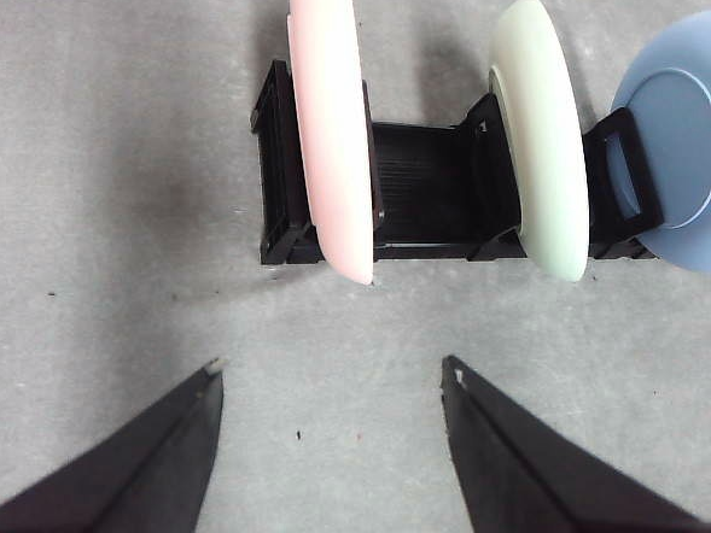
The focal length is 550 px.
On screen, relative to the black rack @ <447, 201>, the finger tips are lower.
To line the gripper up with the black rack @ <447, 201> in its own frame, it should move 3.7 inches to the right and 2.2 inches down.
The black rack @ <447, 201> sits 17.9 inches from the camera.
